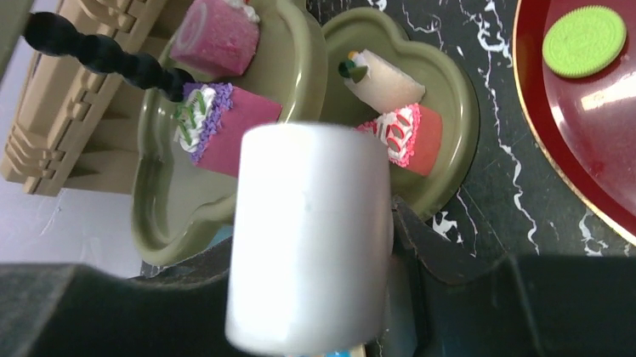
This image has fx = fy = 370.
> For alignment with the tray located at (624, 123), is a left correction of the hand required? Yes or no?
no
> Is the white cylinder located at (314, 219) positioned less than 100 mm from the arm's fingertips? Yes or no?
yes
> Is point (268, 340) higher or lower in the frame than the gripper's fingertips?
lower
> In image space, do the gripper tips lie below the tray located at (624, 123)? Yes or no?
yes
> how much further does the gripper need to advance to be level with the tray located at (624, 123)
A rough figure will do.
6 cm
